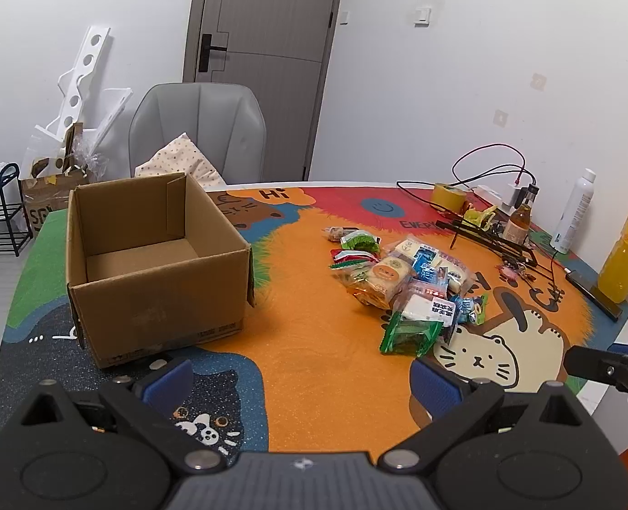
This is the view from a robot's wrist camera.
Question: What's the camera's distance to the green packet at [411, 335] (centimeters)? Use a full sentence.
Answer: From the lens, the green packet at [411, 335] is about 33.9 cm away.

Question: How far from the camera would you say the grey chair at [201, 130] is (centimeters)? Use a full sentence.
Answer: The grey chair at [201, 130] has a depth from the camera of 110.7 cm.

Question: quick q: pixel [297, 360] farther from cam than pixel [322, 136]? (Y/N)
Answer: N

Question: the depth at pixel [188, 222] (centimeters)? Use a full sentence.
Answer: The camera is separated from pixel [188, 222] by 43.3 cm.

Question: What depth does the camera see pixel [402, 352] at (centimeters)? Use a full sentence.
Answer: Pixel [402, 352] lies at roughly 34.9 cm from the camera.

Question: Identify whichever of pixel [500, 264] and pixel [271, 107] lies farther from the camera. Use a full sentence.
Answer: Between pixel [271, 107] and pixel [500, 264], the one that lies farther from the camera is pixel [271, 107].

